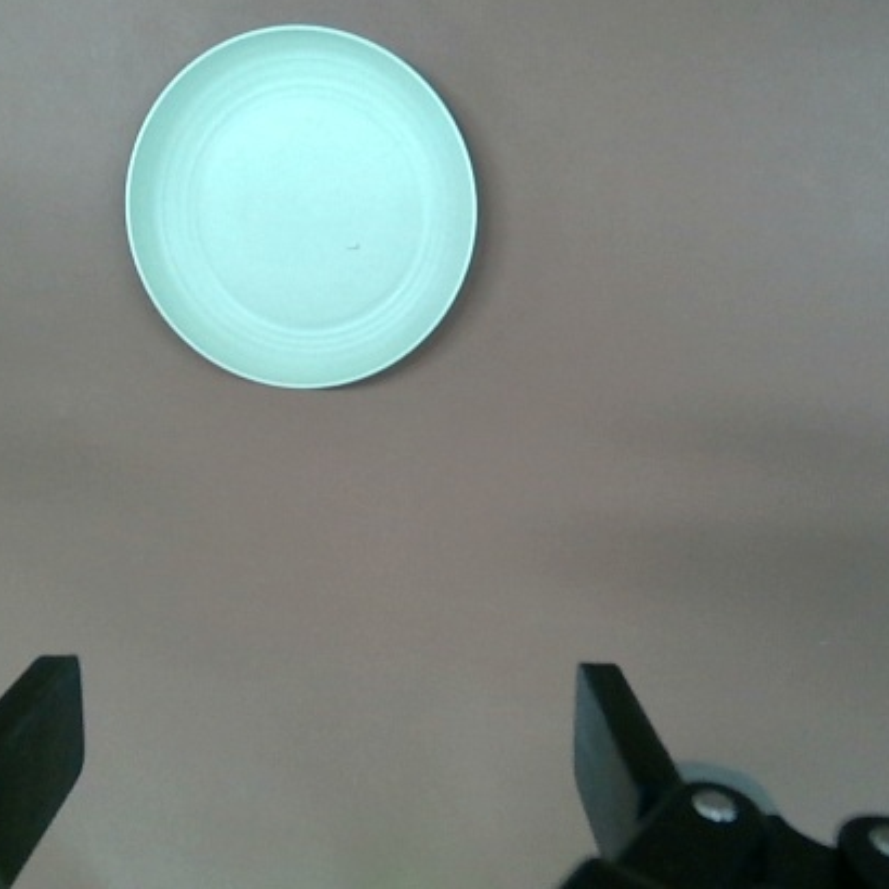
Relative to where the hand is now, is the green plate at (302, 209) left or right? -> Left.
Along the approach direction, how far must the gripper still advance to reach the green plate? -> Roughly 0.402 m.
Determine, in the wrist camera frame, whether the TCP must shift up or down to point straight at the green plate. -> Up.
